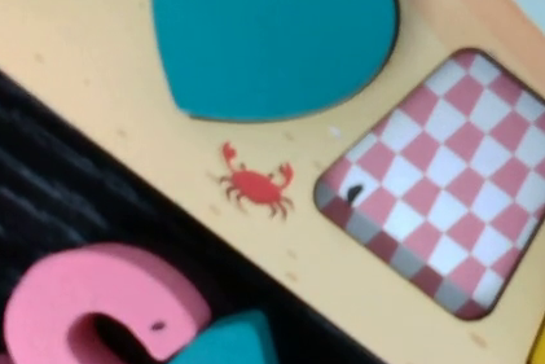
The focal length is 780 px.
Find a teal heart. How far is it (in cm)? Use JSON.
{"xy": [264, 21], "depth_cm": 11.5}
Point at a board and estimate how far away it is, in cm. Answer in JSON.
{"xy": [103, 112], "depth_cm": 12.3}
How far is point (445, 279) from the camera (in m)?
0.127
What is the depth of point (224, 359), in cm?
12.2
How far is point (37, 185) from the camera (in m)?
0.130
